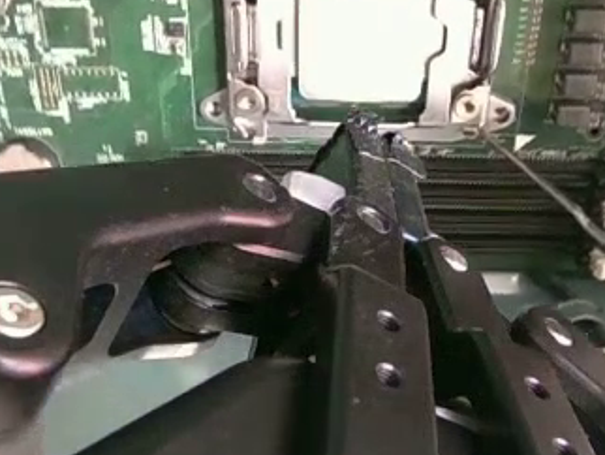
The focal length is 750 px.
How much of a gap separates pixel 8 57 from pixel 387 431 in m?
0.209

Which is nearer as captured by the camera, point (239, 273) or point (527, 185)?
point (239, 273)

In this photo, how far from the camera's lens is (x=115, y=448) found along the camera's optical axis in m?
0.068

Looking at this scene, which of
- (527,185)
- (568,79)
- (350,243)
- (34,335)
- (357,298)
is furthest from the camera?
(527,185)

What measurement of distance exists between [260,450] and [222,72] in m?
0.181

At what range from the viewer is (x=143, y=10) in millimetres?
229

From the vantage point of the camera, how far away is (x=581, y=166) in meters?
0.251

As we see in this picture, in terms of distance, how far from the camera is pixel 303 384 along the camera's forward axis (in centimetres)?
8.4

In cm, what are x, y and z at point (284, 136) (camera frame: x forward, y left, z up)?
(24.9, 0.6, 3.0)

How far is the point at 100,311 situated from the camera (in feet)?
0.306

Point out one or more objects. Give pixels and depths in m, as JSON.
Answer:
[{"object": "lowered cpu cover", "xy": [247, 44], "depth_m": 0.227}]

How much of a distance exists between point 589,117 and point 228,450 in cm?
20.5

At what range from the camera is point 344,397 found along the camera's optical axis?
0.075 meters

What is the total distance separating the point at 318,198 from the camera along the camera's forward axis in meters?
0.128

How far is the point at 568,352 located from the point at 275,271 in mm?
46

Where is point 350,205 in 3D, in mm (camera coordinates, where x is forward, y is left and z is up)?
(123, -8, 4)

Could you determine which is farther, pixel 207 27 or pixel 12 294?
pixel 207 27

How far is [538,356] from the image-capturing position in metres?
0.101
